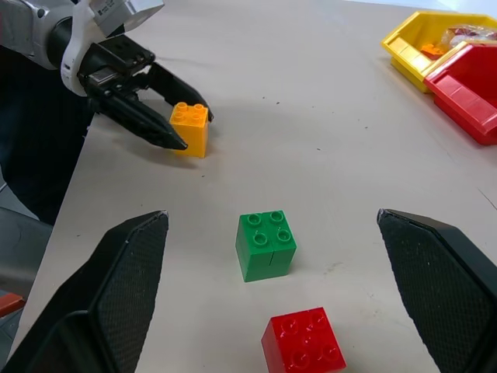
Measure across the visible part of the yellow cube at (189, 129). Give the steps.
Physical span ≈ 4.5 cm
Edge pixels: (189, 106), (189, 155)
Span in pixels = 155 - 106 = 49 px
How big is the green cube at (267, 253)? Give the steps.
Physical span ≈ 4.4 cm
Edge pixels: (260, 213), (271, 277)
Span in pixels = √((271 - 260)² + (277 - 213)²) = 65 px
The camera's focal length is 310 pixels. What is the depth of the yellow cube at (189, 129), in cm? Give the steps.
Depth = focal length × physical span / span in pixels = 310 × 4.5 / 49 = 28.5 cm
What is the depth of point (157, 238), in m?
0.092
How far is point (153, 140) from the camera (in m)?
0.256
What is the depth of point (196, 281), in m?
0.199
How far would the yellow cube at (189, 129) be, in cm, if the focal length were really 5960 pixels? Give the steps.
Depth = focal length × physical span / span in pixels = 5960 × 4.5 / 49 = 547.3 cm
